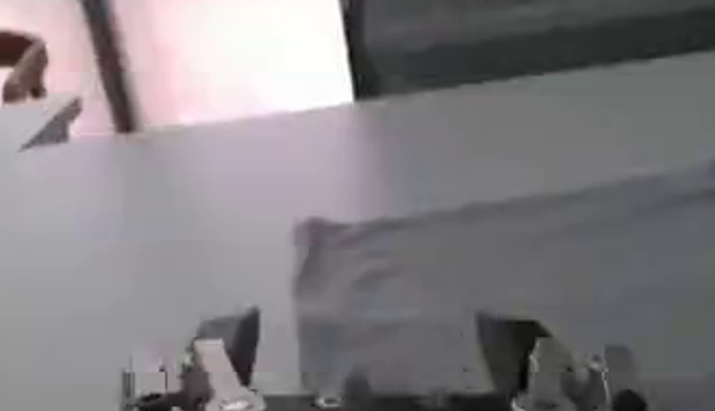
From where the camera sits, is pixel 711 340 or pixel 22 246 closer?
pixel 711 340

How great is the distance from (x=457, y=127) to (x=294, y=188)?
6.43 inches

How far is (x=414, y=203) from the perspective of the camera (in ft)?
1.71

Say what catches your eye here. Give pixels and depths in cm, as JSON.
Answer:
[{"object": "shirt", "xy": [607, 290], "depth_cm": 39.9}]

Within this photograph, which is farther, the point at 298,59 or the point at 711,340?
the point at 298,59

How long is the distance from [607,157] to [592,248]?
12.8cm

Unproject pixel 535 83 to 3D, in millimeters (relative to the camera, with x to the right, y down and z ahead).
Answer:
(175, -121, 707)

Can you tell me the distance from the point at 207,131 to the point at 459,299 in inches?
15.84

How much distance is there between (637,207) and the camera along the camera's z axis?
470 millimetres

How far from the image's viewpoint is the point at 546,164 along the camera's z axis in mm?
547

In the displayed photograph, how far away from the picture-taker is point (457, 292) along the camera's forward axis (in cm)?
41.7

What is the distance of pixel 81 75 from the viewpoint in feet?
6.27

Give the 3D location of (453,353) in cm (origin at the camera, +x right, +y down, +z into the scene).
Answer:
(4.8, 7.4, 37.2)

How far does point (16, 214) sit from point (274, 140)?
0.784 ft

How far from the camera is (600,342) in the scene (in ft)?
1.19

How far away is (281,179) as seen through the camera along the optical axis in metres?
0.60

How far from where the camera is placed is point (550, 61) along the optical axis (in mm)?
1577

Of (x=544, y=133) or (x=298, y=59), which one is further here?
(x=298, y=59)
